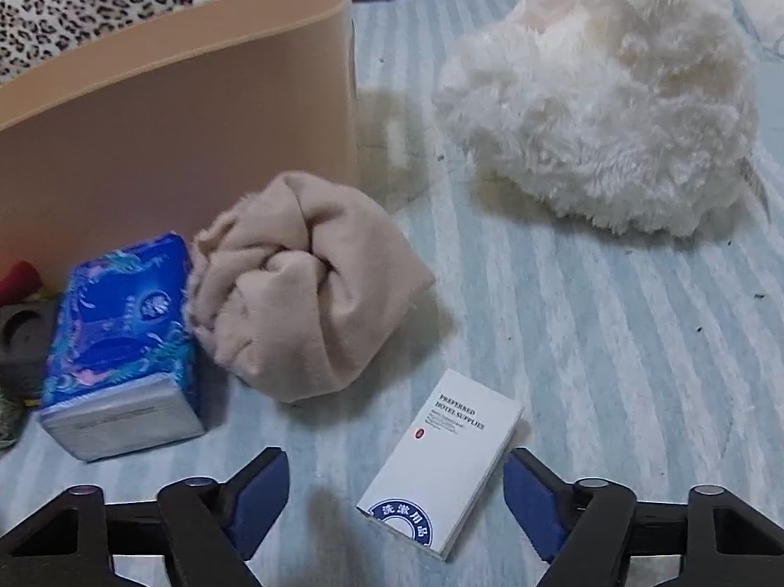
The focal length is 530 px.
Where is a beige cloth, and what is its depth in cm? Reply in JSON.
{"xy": [308, 285], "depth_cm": 16.8}
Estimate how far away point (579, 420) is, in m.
0.189
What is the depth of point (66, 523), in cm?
7.6
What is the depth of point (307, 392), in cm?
18.4
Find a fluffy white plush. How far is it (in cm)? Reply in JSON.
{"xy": [605, 88], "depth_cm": 20.3}
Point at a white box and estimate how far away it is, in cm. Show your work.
Pixel: (445, 477)
Endpoints: (402, 437), (487, 484)
Size in pixels = sqrt((487 - 402)**2 + (484 - 437)**2) = 97 px
Physical size ~ 3.2 cm
Depth = focal length * physical size / size in pixels = 530 * 3.2 / 97 = 17.5 cm
